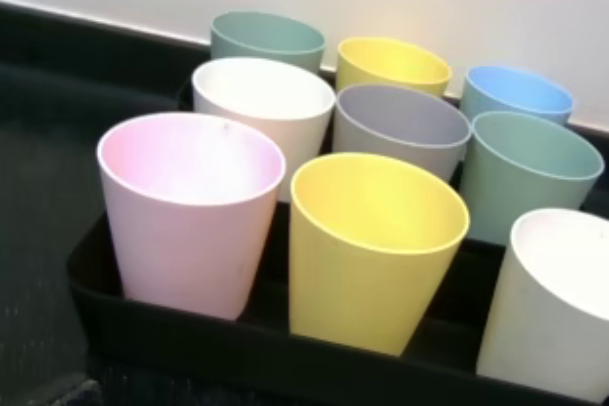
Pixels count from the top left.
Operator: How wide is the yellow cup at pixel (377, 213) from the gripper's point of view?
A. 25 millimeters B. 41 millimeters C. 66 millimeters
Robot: C
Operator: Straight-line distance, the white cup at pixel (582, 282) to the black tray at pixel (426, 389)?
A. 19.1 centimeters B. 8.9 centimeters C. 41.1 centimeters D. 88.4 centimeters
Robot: B
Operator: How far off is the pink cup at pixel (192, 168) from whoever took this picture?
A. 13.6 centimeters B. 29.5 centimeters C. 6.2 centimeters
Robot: B
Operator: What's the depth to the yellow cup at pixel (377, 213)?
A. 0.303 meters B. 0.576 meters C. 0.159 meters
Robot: A
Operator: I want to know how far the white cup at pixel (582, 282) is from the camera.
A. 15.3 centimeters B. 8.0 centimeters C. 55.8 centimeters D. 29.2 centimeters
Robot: D
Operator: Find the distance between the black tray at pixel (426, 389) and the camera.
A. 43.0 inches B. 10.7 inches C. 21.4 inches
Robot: B
